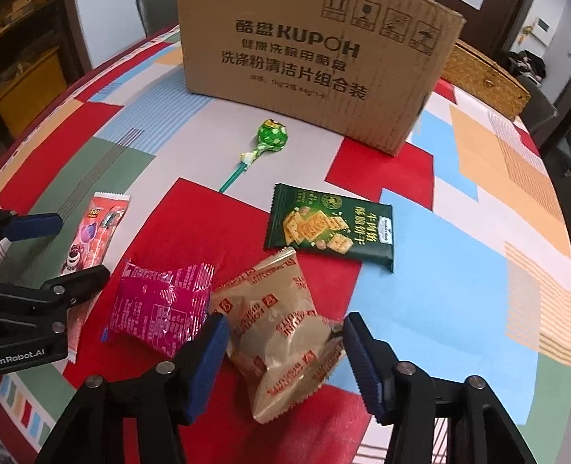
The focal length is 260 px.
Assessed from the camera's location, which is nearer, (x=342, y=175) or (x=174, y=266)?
(x=174, y=266)

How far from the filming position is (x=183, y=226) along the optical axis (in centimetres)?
16.6

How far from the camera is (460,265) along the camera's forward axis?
0.172 meters

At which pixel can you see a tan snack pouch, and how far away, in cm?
(282,337), 10.4 cm

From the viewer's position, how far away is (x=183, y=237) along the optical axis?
0.162 metres

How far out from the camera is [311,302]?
0.389 feet

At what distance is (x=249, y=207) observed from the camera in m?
0.178

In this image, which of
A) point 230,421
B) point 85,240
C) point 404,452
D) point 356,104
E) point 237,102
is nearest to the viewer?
point 404,452

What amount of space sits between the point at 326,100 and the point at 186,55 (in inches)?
5.76

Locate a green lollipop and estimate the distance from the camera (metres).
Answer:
(269, 139), 0.192 metres

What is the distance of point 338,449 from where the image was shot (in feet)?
0.342

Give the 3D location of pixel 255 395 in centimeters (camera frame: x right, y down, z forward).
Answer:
(-1.3, 7.1, 9.6)

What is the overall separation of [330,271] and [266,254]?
1.63 inches

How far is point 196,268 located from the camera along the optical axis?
0.413ft

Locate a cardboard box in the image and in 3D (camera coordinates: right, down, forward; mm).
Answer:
(315, 57), at (23, -136, 167)

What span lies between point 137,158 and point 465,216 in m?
0.301

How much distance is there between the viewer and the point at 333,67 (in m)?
0.169

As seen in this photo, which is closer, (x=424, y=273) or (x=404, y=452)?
(x=404, y=452)

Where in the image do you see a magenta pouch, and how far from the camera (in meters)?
(163,304), 0.108 meters

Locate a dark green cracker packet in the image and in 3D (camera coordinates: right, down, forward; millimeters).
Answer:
(330, 224), at (29, -5, 164)

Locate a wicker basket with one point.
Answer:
(486, 74)

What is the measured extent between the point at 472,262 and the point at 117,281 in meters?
0.271

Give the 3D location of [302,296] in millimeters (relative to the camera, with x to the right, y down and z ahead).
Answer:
(8, 30, 118)
